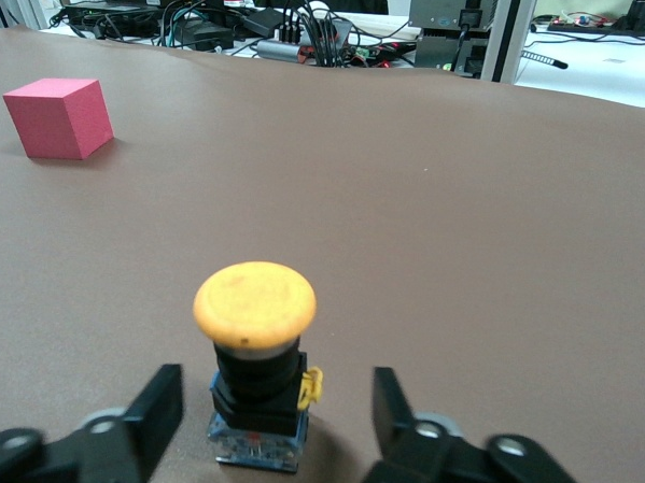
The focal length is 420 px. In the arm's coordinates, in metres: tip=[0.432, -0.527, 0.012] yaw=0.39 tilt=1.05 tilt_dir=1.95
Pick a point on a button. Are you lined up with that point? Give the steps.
Button: pixel (255, 358)
Spot straight below the gripper: (277, 397)
Offset right in the image ≈ -0.004 m
Offset up in the image ≈ -0.019 m, after correcting for the viewing angle (in raw pixels, the point is above the landing spot)
Image right, in the arm's axes = (cos(yaw), sin(yaw)) = (cos(0.39), sin(0.39)) = (0.925, 0.380)
Image up, in the arm's axes = (-sin(yaw), cos(yaw)) = (-0.380, 0.925)
Move = offset right · image right + offset up · image up = -0.004 · (0.925, 0.380) + (-0.019) · (-0.380, 0.925) = (0.004, -0.019) m
Goal = tip + move = (0.432, -0.527) + (0.004, -0.019) = (0.436, -0.546) m
Length of the move = √(0.004² + (-0.019)²) = 0.019 m
Lined up (within 0.02 m)? 0.019 < 0.02, so yes
